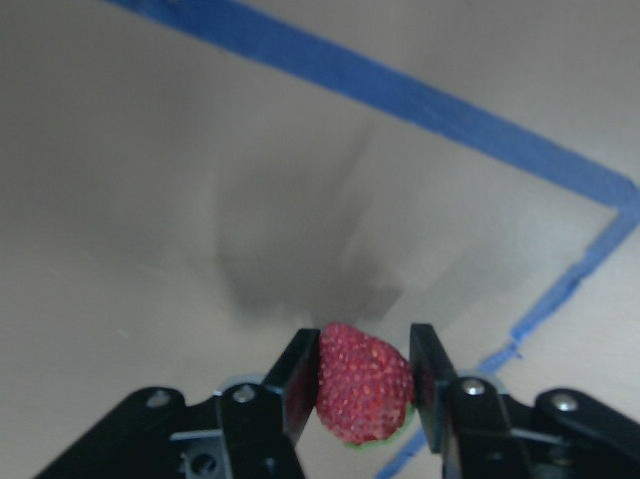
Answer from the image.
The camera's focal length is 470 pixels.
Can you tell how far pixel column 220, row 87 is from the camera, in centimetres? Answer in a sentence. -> I'd say 10.6 cm.
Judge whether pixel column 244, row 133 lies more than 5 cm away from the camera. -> Yep
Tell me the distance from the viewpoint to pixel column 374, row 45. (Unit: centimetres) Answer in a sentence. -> It's roughly 10.3 cm from the lens.
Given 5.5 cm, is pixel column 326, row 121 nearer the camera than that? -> Nope
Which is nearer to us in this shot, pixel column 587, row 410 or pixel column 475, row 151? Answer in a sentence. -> Pretty sure it's pixel column 587, row 410.
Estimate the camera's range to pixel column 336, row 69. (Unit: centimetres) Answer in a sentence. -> I'd estimate 10.5 cm.
